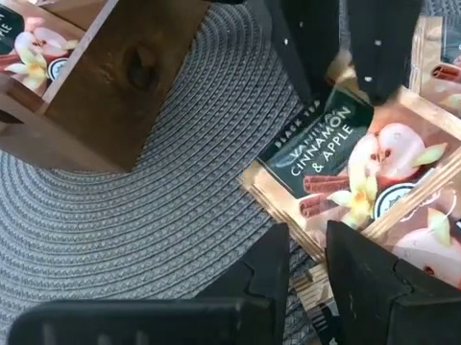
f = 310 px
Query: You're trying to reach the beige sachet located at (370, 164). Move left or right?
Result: For alignment with the beige sachet located at (370, 164), the direction of travel is right.
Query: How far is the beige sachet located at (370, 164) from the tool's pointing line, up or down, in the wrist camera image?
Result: In the tool frame, the up-or-down offset from the tool line to the beige sachet located at (370, 164) is 1.1 inches up.
